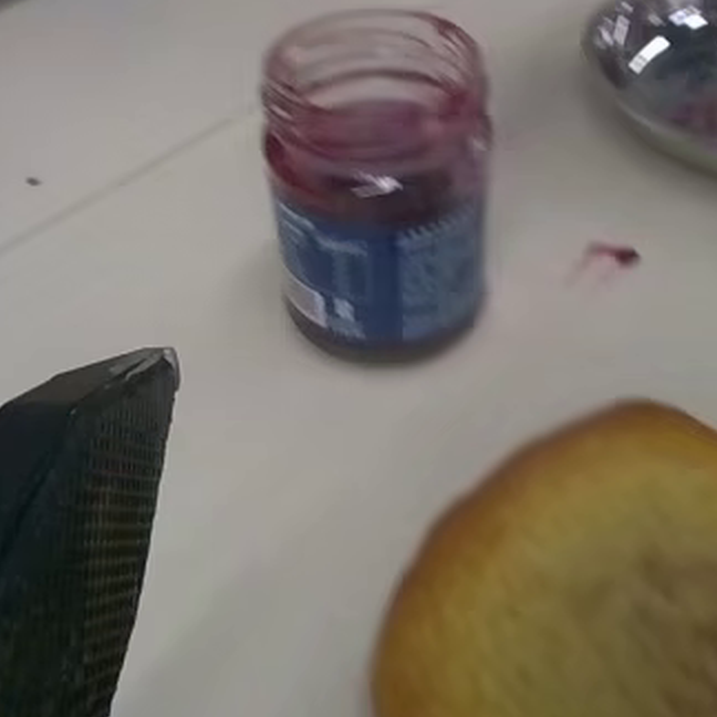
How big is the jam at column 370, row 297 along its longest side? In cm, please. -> 9 cm.
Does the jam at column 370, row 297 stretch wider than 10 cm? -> no
